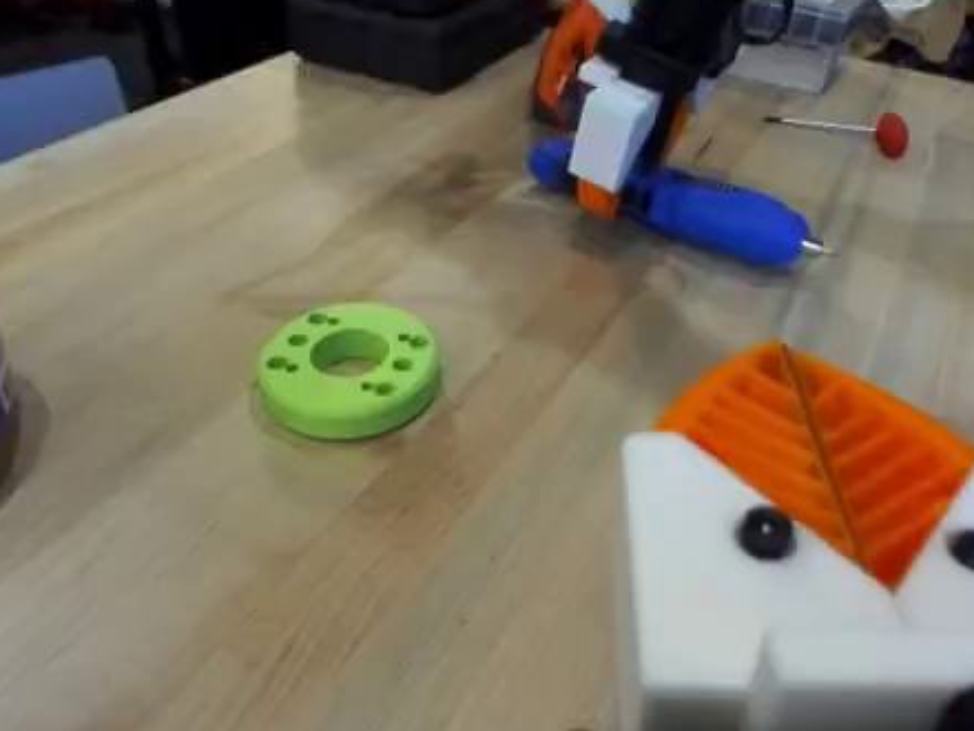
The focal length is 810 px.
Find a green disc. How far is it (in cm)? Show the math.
Pixel: (350, 366)
Opposite edges: (257, 371), (439, 371)
Size in pixels = 439 - 257 = 182 px
True size ≈ 8.7 cm
Depth = focal length × true size / size in pixels = 810 × 8.7 / 182 = 38.7 cm
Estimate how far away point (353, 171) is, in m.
0.60
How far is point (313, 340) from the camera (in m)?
0.41
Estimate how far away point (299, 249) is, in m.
0.52
